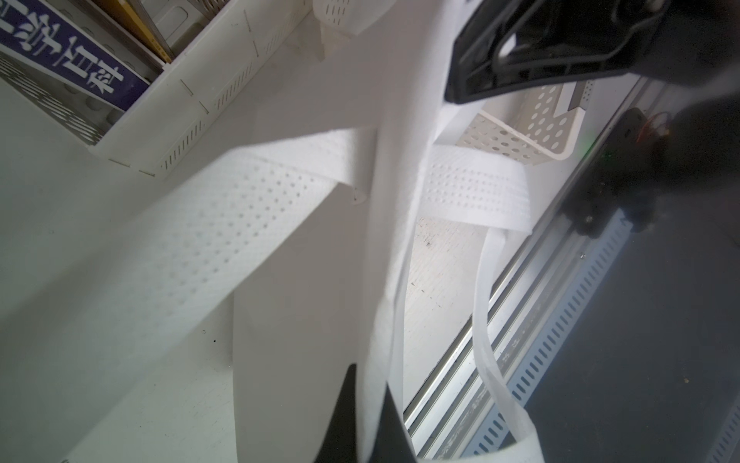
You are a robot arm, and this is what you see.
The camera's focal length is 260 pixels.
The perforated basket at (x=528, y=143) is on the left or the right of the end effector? right
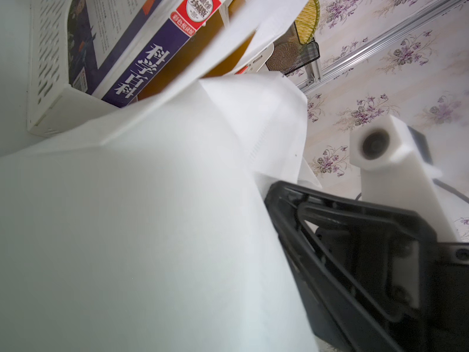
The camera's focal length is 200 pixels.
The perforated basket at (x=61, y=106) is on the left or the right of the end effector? left
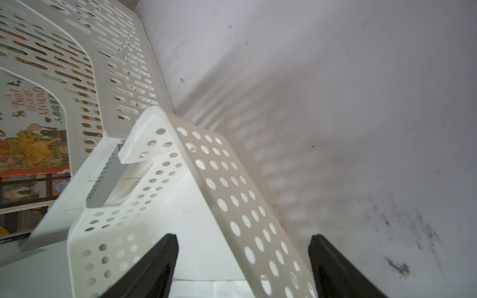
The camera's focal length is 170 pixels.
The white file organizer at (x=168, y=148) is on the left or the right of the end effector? left
